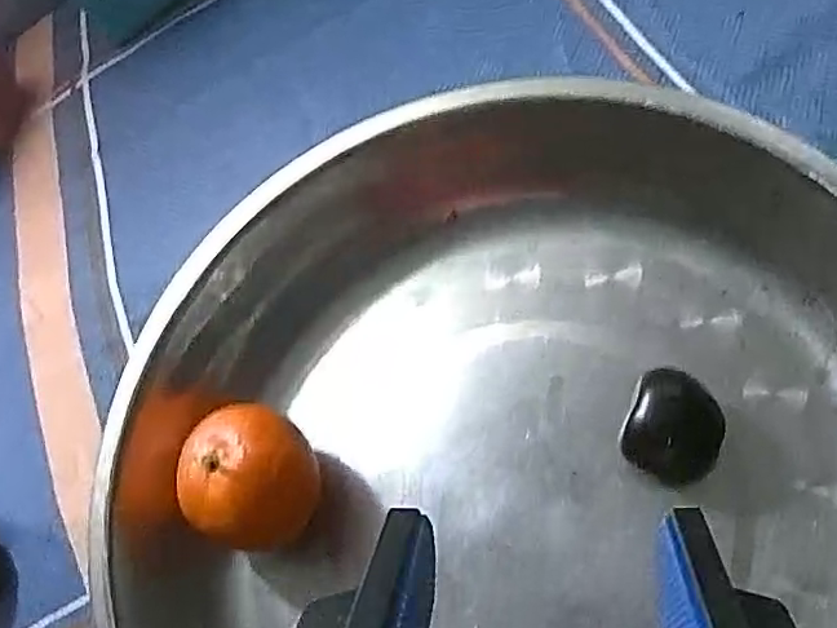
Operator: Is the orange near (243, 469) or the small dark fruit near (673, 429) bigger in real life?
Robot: the orange
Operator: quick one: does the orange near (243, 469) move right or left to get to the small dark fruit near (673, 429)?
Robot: right
